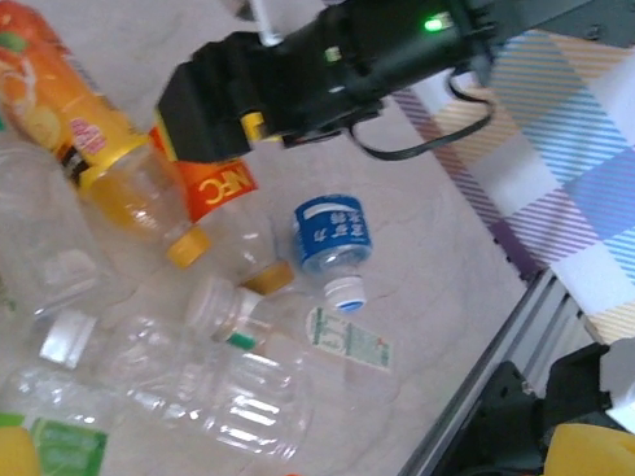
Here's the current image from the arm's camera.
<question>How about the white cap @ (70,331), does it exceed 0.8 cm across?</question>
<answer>Yep.</answer>
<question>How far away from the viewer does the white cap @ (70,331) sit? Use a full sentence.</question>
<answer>Measured from the camera, the white cap @ (70,331) is 28.6 cm away.</answer>
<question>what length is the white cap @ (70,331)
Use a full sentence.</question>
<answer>The estimated length of the white cap @ (70,331) is 3.1 cm.</answer>
